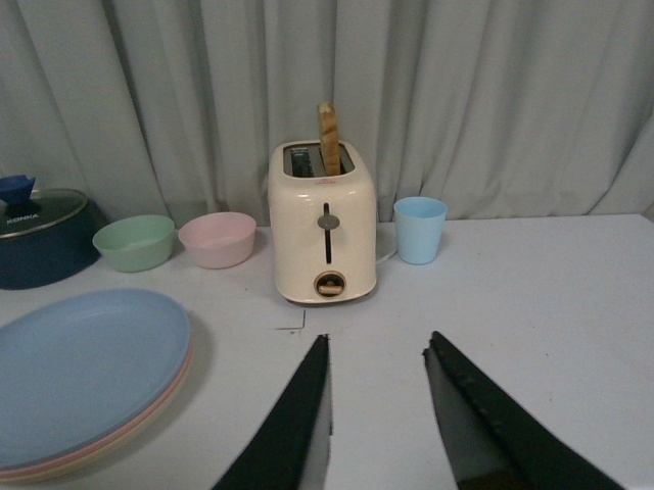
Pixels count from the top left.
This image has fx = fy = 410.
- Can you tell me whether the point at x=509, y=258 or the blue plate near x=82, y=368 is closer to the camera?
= blue plate near x=82, y=368
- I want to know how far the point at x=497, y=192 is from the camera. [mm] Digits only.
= 687
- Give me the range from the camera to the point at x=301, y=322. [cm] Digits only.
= 49.0
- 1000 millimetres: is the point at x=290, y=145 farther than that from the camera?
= no
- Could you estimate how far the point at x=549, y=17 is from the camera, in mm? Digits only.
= 541
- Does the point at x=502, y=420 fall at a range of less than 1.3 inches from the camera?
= no
